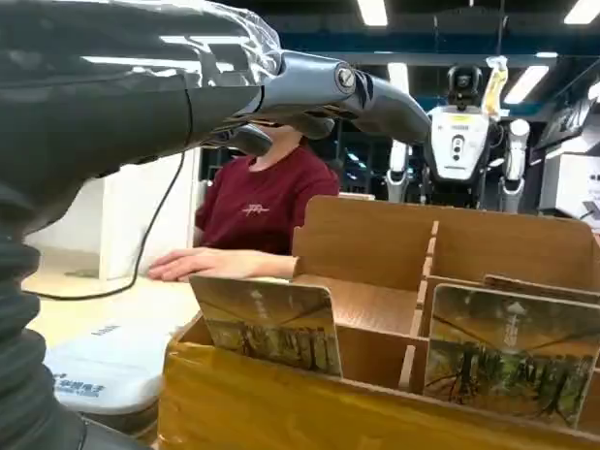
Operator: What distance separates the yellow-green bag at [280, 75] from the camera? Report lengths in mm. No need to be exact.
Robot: No yellow-green bag in this image
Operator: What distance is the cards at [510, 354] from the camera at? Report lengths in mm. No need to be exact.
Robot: About 145 mm
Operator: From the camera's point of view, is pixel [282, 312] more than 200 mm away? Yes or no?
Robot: No
